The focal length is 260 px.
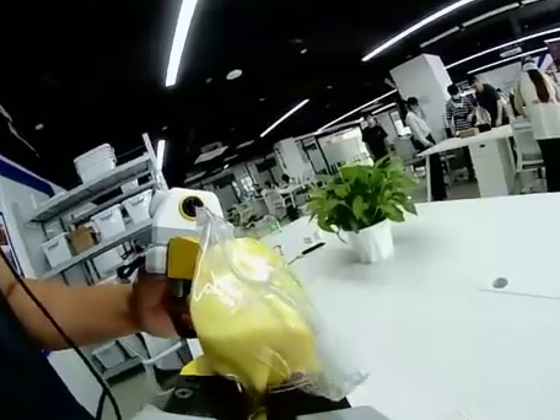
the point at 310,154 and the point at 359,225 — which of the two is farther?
the point at 310,154

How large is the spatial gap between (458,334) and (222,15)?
2.923 meters

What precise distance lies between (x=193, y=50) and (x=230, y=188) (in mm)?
3508

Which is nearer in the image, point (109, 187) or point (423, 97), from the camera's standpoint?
point (109, 187)

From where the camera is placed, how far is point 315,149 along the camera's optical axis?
5681 mm

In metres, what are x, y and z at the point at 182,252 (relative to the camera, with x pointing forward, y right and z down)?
(0.150, -0.060, 0.026)

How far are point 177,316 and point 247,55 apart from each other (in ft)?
11.811

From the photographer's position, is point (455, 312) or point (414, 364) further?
point (455, 312)

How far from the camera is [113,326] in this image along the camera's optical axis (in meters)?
0.246

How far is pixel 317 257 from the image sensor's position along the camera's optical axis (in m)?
1.076

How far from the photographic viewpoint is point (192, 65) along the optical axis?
9.012 ft

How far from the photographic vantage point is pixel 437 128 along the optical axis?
4.513m

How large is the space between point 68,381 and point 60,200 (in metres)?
1.575

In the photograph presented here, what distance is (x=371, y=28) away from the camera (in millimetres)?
3093

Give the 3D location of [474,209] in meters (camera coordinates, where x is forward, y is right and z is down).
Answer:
(0.793, 0.756, -0.023)

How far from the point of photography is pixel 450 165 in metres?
3.492

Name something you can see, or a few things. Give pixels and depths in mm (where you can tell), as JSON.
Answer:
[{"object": "flat white rectangular plate", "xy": [536, 292]}, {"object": "small round dark fitting", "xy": [499, 283]}, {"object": "potted green plant", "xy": [364, 208], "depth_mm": 714}, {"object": "bagged yellow block", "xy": [246, 312]}]

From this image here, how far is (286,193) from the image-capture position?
5.524 meters
